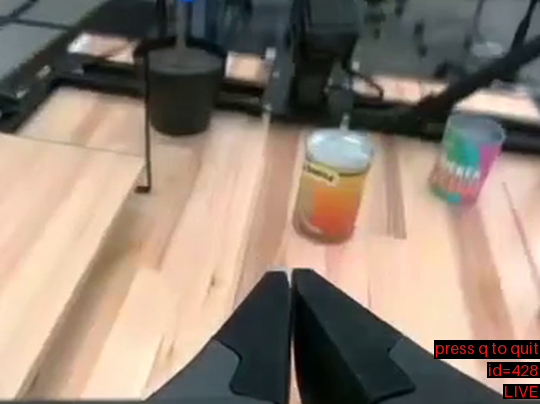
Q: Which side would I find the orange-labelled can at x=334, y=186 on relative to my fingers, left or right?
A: Right.
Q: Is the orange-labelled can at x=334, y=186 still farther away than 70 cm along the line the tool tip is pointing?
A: Nope.
